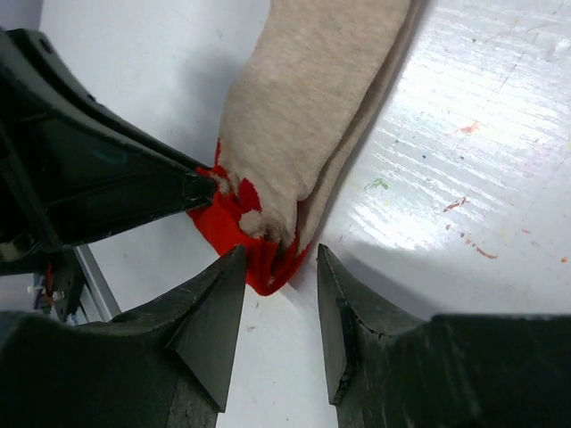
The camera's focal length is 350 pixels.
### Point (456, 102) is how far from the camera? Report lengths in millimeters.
roughly 122 mm

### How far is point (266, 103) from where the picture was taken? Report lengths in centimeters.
roughly 16.9 cm

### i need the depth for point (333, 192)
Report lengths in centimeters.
roughly 15.7 cm

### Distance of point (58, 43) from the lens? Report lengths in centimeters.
roughly 43.4 cm

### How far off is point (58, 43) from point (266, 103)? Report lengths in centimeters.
roughly 41.7 cm

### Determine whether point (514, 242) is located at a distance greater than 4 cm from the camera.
yes

